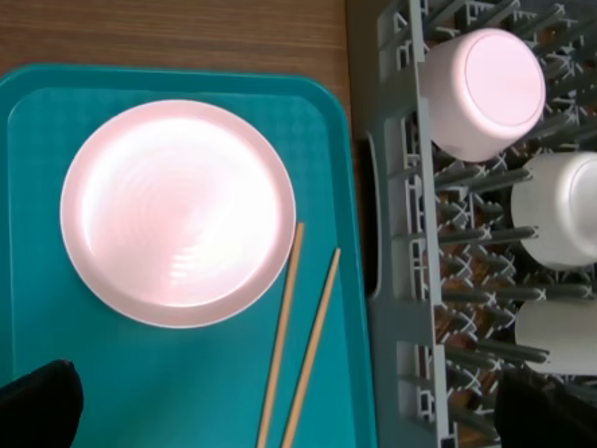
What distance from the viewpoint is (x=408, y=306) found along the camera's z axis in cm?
35.2

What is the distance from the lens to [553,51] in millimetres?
501

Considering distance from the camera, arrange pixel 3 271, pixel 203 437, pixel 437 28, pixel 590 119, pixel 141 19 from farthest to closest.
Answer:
pixel 590 119 → pixel 437 28 → pixel 141 19 → pixel 203 437 → pixel 3 271

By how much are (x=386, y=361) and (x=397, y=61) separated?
0.845ft

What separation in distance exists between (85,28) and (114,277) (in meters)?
0.212

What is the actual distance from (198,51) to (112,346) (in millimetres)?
265

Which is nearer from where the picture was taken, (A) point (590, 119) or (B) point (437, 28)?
(B) point (437, 28)

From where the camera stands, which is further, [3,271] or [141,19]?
[141,19]

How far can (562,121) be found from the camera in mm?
477

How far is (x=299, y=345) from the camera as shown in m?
0.390

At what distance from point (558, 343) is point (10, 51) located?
1.718ft

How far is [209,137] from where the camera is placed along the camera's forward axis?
382mm

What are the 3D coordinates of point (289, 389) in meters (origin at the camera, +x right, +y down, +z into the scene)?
(-0.008, 0.146, 0.382)

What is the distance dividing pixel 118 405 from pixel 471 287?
33.9cm

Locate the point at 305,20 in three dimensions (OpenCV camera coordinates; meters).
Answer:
(0.007, -0.200, 0.433)

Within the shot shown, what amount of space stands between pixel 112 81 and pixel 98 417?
27.1cm

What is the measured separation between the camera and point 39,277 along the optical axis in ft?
1.091

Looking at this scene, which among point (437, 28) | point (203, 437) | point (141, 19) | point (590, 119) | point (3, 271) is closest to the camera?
point (3, 271)

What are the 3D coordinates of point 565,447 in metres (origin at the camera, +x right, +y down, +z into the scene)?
(0.045, 0.038, 0.073)

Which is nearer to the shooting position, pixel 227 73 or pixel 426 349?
pixel 426 349

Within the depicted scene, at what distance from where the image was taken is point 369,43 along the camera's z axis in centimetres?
40.8

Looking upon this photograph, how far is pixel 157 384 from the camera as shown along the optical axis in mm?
350

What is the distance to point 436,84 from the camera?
14.70 inches
